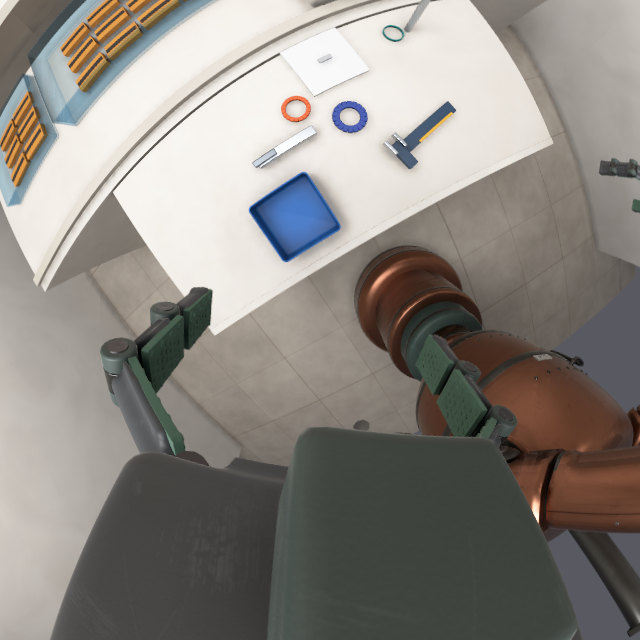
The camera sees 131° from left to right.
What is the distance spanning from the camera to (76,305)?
3.696 ft

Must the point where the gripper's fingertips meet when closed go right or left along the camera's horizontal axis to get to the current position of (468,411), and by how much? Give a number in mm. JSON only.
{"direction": "right", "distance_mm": 70}

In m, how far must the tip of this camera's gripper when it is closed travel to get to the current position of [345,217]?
0.426

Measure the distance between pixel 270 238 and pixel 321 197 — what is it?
125mm

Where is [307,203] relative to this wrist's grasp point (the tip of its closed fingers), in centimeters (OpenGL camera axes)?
(-2.5, 23.7, -35.0)

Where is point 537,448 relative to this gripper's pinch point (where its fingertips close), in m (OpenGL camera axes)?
(0.301, -0.172, -0.106)

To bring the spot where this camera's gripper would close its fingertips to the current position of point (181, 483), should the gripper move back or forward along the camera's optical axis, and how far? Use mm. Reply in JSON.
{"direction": "back", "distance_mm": 134}

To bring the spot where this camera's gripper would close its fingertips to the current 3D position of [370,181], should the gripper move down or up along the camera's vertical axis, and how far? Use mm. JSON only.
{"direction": "up", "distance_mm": 282}

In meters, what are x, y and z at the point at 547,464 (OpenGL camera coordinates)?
(0.238, -0.151, -0.197)

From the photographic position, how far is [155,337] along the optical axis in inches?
4.03

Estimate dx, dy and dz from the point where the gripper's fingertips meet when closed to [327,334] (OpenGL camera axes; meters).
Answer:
(0.039, -0.070, -1.291)

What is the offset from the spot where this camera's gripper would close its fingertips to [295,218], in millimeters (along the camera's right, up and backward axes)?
(-50, 209, -363)

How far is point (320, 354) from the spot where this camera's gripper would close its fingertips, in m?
1.355

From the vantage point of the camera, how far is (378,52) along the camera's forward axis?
0.379 meters

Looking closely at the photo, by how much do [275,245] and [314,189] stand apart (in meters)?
0.136

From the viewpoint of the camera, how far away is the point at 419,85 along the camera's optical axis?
0.410m

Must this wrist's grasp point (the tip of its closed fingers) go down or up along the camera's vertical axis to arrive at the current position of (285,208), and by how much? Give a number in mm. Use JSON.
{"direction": "up", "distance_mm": 228}

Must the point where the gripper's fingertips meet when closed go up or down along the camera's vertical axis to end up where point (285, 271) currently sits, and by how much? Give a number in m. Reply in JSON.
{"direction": "up", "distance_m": 0.109}

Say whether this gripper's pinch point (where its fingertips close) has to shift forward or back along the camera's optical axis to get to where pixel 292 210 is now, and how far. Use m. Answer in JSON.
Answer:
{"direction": "forward", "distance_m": 0.356}

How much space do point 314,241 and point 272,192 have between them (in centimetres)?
12.8
